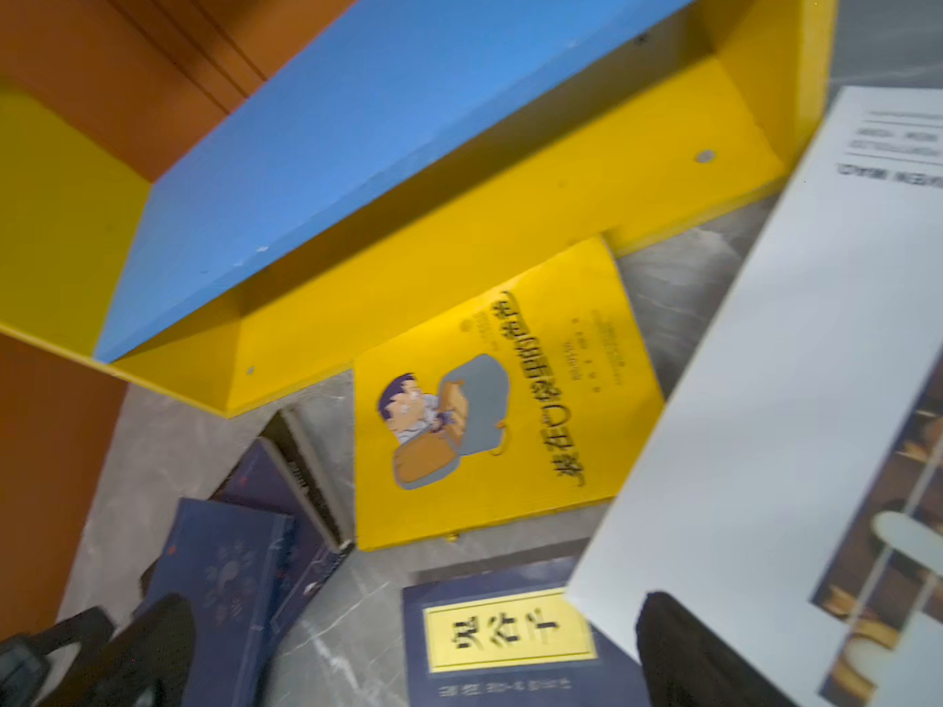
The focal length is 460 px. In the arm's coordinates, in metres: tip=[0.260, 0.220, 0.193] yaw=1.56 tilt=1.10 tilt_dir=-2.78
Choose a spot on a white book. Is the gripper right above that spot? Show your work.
White book: at (845, 505)
Where the gripper would land: (601, 622)
Error right in the picture ≈ 0.095 m
Error up in the picture ≈ 0.034 m
Picture right, in the arm's axes = (cos(yaw), sin(yaw)) = (cos(1.56), sin(1.56)) = (0.011, 1.000)
Picture up, in the arm's axes = (-sin(yaw), cos(yaw)) = (-1.000, 0.011)
Move = error right · picture right + error up · picture up = 0.095 · (0.011, 1.000) + 0.034 · (-1.000, 0.011) = (-0.033, 0.095) m
Target = tip + move = (0.260, 0.220) + (-0.033, 0.095) = (0.227, 0.315) m
Distance to move = √((-0.033)² + 0.095²) = 0.101 m
Lined up (within 0.02 m)? 0.101 ≥ 0.02, so no
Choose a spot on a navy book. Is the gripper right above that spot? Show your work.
Navy book: at (530, 699)
Where the gripper would land: (601, 622)
Error right in the picture ≈ -0.049 m
Error up in the picture ≈ -0.031 m
Picture right, in the arm's axes = (cos(yaw), sin(yaw)) = (cos(1.56), sin(1.56)) = (0.011, 1.000)
Picture up, in the arm's axes = (-sin(yaw), cos(yaw)) = (-1.000, 0.011)
Move = error right · picture right + error up · picture up = -0.049 · (0.011, 1.000) + (-0.031) · (-1.000, 0.011) = (0.030, -0.049) m
Target = tip + move = (0.260, 0.220) + (0.030, -0.049) = (0.290, 0.171) m
Distance to move = √(0.030² + (-0.049)²) = 0.057 m
Lined up (within 0.02 m)? 0.057 ≥ 0.02, so no
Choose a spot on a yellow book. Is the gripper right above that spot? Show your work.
Yellow book: at (511, 400)
Where the gripper would land: (601, 622)
Error right in the picture ≈ -0.038 m
Error up in the picture ≈ 0.117 m
Picture right, in the arm's axes = (cos(yaw), sin(yaw)) = (cos(1.56), sin(1.56)) = (0.011, 1.000)
Picture up, in the arm's axes = (-sin(yaw), cos(yaw)) = (-1.000, 0.011)
Move = error right · picture right + error up · picture up = -0.038 · (0.011, 1.000) + 0.117 · (-1.000, 0.011) = (-0.117, -0.037) m
Target = tip + move = (0.260, 0.220) + (-0.117, -0.037) = (0.143, 0.183) m
Distance to move = √((-0.117)² + (-0.037)²) = 0.123 m
Lined up (within 0.02 m)? 0.123 ≥ 0.02, so no
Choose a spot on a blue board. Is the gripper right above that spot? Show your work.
Blue board: at (457, 40)
Where the gripper would land: (601, 622)
Error right in the picture ≈ 0.006 m (measured in the arm's xy plane; from this camera angle, the point appears left of the landing spot)
Error up in the picture ≈ 0.253 m
Picture right, in the arm's axes = (cos(yaw), sin(yaw)) = (cos(1.56), sin(1.56)) = (0.011, 1.000)
Picture up, in the arm's axes = (-sin(yaw), cos(yaw)) = (-1.000, 0.011)
Move = error right · picture right + error up · picture up = 0.006 · (0.011, 1.000) + 0.253 · (-1.000, 0.011) = (-0.253, 0.009) m
Target = tip + move = (0.260, 0.220) + (-0.253, 0.009) = (0.007, 0.229) m
Distance to move = √((-0.253)² + 0.009²) = 0.253 m
Lined up (within 0.02 m)? 0.253 ≥ 0.02, so no
